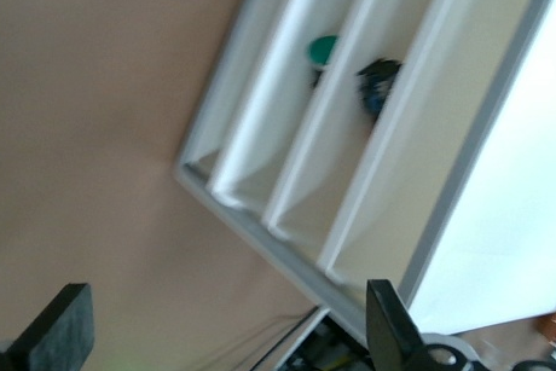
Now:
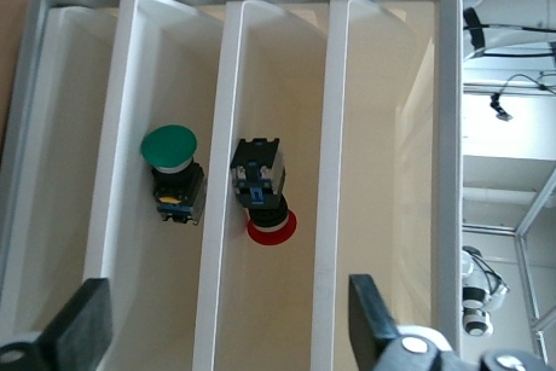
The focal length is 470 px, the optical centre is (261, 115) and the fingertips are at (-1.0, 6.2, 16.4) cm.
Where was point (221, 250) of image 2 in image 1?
[319, 121]
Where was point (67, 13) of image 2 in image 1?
out of view
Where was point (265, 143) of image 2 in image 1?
[392, 64]
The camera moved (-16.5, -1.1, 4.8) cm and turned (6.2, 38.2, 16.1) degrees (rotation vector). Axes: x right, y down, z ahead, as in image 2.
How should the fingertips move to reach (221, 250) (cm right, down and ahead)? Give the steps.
In image 1: (319, 121)
Lens distortion: small
Without the rotation = (319, 121) rotated by (-6.2, -38.2, -16.1) degrees = (-12, 210)
Shift in x = -12 − 221 = -233 px
Pixels from centre = -12 − 261 = -273 px
Depth = (focal length × move right − pixels from centre × move ahead) / shift = (470 × (-16.5) − (-273) × 4.8) / (-233) = (-7755 − (-1310.4)) / (-233) = -6444.6 / (-233) = 27.7 cm
Right of the camera = (x − centre x) × depth / focal length = (221 − 261) × 27.7 / 470 = -2.4 cm
Down from the camera = (y − centre y) × depth / focal length = (250 − 115) × 27.7 / 470 = 8.0 cm
From the fingertips = (right, down, depth) − fingertips = (-2.4, 8.0, 27.7) − (-1.0, 6.2, 16.4) = (-1.4, 1.8, 11.3) cm
Would the fingertips close on that exact spot? no
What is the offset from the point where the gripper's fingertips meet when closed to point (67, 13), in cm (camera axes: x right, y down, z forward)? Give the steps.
In image 1: out of view, so can't triangulate
Depth ≈ 32.9 cm
Right of the camera = (x − centre x) × depth / focal length = (67 − 261) × 32.9 / 470 = -13.6 cm
Down from the camera = (y − centre y) × depth / focal length = (13 − 115) × 32.9 / 470 = -7.1 cm
From the fingertips = (right, down, depth) − fingertips = (-13.6, -7.1, 32.9) − (-1.0, 6.2, 16.4) = (-12.6, -13.3, 16.5) cm
Would the fingertips close on that exact spot? no
